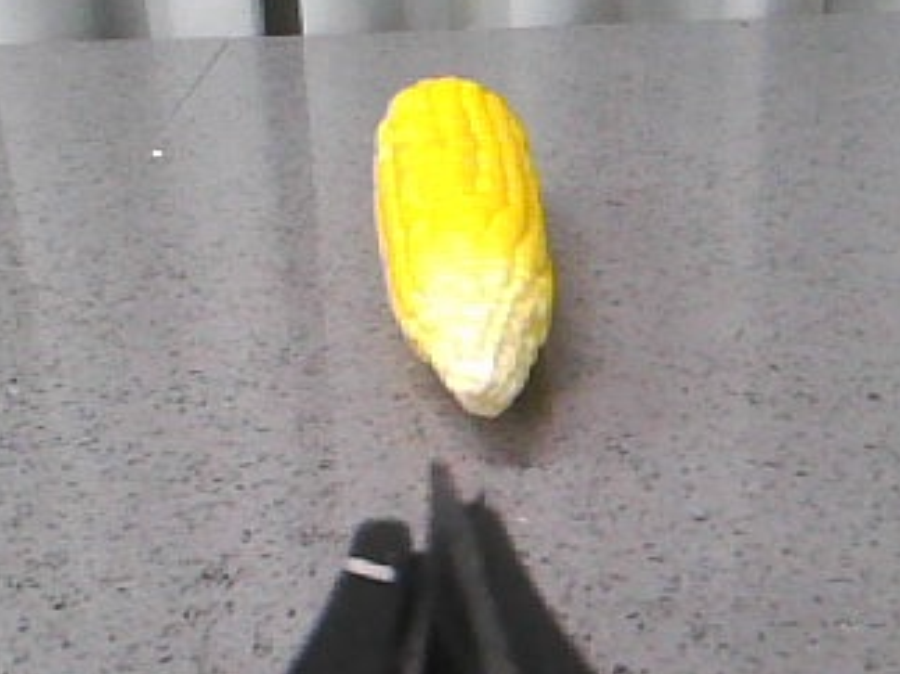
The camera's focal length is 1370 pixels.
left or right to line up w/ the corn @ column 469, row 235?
Looks like right.
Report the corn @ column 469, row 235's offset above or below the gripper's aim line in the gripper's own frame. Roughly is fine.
The gripper should go 0.05 m down.
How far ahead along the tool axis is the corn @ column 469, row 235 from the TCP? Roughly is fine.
0.23 m in the pointing direction.
